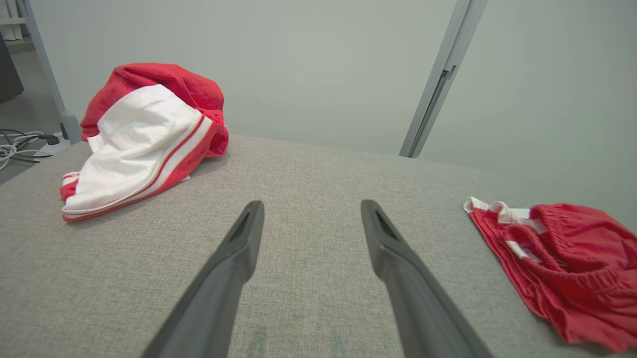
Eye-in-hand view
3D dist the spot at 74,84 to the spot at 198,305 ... 90 centimeters.
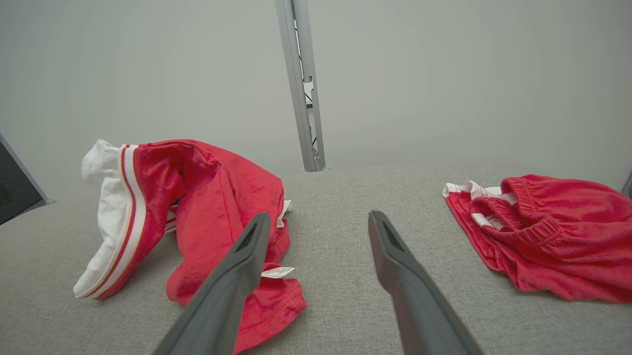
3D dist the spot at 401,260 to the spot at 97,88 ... 93 centimeters.
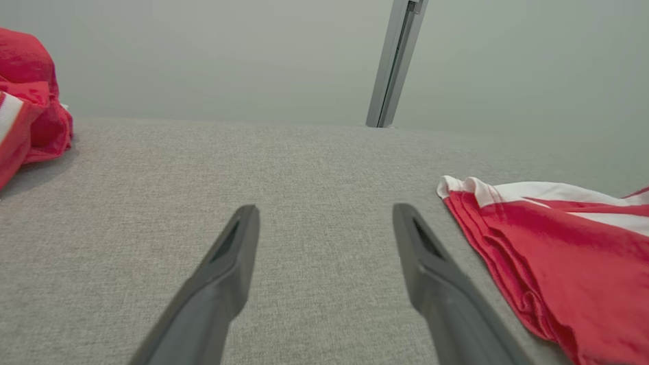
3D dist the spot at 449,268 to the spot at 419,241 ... 1 centimeter.
